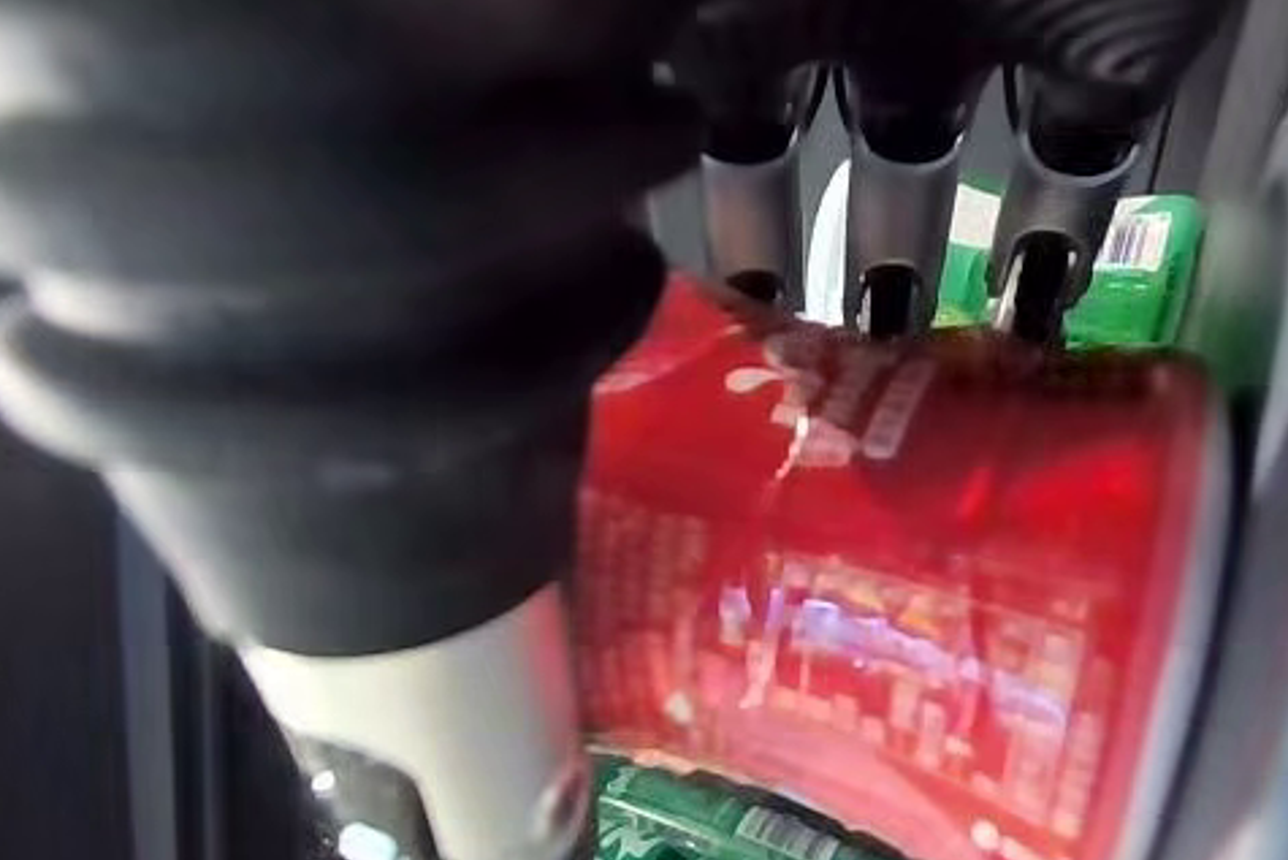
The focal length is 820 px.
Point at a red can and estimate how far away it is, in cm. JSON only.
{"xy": [896, 584], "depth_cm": 8.5}
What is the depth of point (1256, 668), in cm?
6.9
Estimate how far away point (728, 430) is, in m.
0.094
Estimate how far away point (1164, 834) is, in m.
0.086
